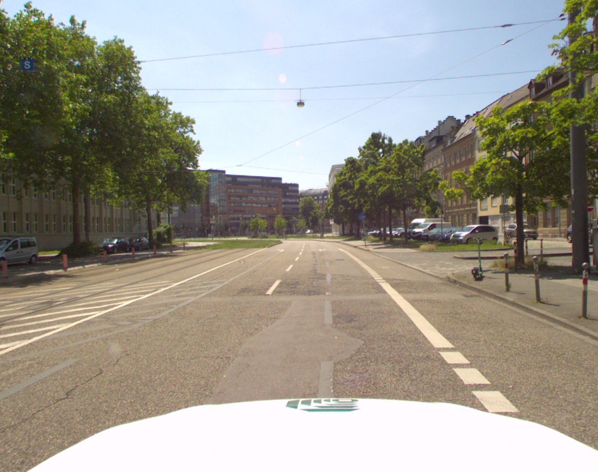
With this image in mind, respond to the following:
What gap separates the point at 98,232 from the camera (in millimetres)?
59260

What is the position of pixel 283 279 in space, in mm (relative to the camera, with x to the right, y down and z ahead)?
(-480, 1337, 14063)

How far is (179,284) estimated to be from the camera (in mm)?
13059

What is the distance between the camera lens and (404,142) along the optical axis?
36.6m

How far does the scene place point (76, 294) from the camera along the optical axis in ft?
38.4

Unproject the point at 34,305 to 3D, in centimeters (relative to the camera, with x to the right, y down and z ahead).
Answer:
(-587, 152, 1015)

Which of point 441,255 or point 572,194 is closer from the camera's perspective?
point 572,194

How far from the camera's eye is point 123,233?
220 ft

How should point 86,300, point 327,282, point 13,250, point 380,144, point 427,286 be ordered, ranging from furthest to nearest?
point 380,144 > point 13,250 > point 327,282 > point 427,286 > point 86,300

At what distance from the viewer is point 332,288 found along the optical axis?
38.2 ft

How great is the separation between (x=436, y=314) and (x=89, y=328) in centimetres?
582

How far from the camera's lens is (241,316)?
798cm

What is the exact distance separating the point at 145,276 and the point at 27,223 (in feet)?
119

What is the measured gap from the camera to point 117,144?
30978mm

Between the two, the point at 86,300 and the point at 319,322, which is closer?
the point at 319,322

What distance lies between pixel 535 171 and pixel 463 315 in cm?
831

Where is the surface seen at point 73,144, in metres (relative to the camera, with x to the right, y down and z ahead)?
(-12.99, -5.23, 26.17)

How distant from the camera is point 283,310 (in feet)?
28.1

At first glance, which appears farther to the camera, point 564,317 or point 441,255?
point 441,255

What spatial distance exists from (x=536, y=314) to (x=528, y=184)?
7471 millimetres

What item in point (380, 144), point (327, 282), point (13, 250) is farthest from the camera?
point (380, 144)

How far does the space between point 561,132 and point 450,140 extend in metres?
64.7

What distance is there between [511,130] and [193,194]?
43471mm
